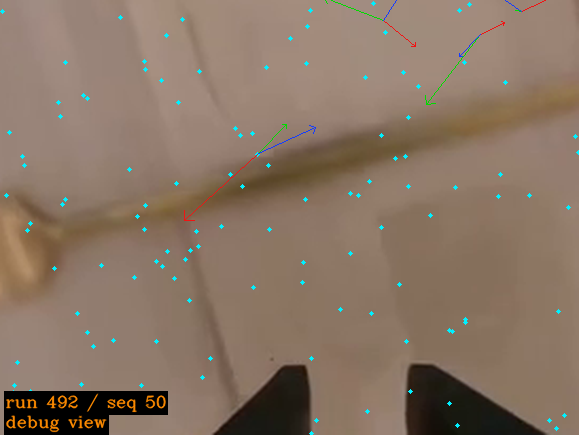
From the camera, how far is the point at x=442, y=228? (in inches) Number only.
7.1
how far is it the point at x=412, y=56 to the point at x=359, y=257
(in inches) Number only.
2.1
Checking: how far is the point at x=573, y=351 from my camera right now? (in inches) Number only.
7.1
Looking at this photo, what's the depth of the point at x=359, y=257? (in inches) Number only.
7.0
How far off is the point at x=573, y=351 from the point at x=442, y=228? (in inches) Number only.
2.0
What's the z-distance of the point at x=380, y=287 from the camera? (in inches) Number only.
7.0
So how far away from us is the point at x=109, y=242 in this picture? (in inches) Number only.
6.9
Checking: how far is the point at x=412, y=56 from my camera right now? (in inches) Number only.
7.1
